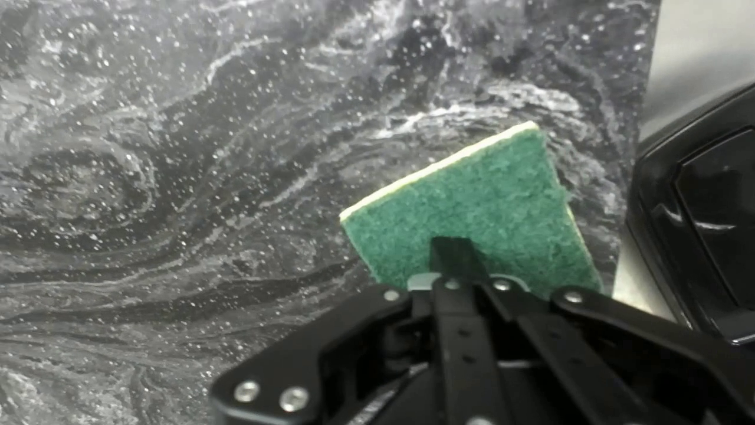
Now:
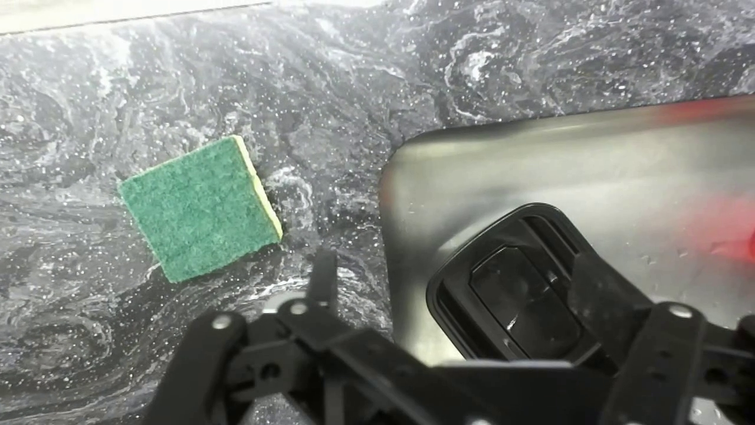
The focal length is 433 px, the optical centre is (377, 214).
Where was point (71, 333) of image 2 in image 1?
[96, 168]
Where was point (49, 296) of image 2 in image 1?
[61, 102]
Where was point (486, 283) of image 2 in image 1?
[702, 186]
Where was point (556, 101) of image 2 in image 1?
out of view
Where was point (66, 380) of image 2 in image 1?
[93, 238]
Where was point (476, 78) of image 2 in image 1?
out of view
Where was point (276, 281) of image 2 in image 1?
[429, 110]
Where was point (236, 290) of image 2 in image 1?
[355, 121]
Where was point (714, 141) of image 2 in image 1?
out of view
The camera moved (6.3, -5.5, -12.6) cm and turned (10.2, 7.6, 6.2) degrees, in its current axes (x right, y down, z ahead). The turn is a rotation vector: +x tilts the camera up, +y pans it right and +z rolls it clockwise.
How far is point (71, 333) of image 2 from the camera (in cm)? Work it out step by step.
Same point in image 1: (96, 168)
Lens distortion: small
With the camera's turn undone = (96, 168) rotated by (-10.2, -7.6, -6.2) degrees = (6, 282)
Disparity in x = 6 - 71 = -65 px
Pixels from centre = 6 - 377 = -371 px
Depth = (focal length * move right - pixels from centre * move ahead) / disparity = (433 * 6.3 - (-371) * (-12.6)) / (-65) = (2727.9 - 4674.6) / (-65) = -1946.7 / (-65) = 29.9 cm
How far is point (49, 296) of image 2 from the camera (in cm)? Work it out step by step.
Same point in image 1: (61, 102)
Lens distortion: small
With the camera's turn undone = (61, 102) rotated by (-10.2, -7.6, -6.2) degrees = (-35, 214)
Disparity in x = -35 - 49 = -84 px
Pixels from centre = -35 - 377 = -412 px
Depth = (focal length * move right - pixels from centre * move ahead) / disparity = (433 * 6.3 - (-412) * (-12.6)) / (-84) = (2727.9 - 5191.2) / (-84) = -2463.3 / (-84) = 29.3 cm
